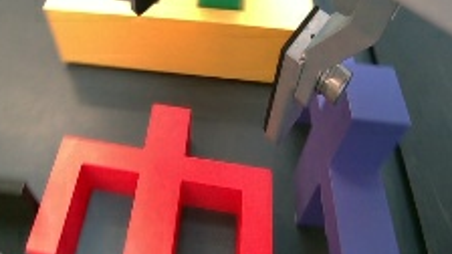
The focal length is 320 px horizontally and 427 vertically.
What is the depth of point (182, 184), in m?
0.225
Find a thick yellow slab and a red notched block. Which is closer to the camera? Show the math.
Thick yellow slab: at (85, 17), depth ≈ 27.2 cm
Red notched block: at (160, 176), depth ≈ 22.2 cm
Depths: 22.2 < 27.2
Answer: red notched block
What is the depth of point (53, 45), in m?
0.326
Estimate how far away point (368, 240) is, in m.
0.163
